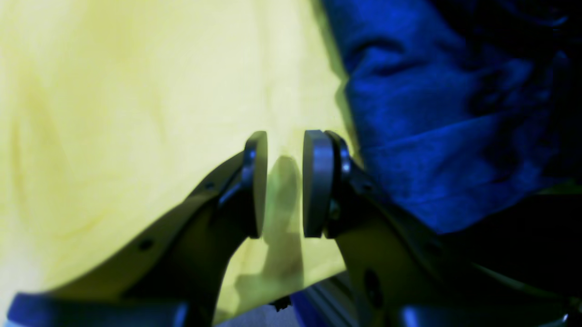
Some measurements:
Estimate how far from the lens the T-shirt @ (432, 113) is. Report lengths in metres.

0.147 m

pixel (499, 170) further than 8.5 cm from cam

Yes

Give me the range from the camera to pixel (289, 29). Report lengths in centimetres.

14.4 cm

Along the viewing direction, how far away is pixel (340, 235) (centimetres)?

9.5 cm

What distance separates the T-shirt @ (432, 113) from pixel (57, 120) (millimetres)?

197 mm

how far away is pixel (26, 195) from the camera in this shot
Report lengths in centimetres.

11.1 cm

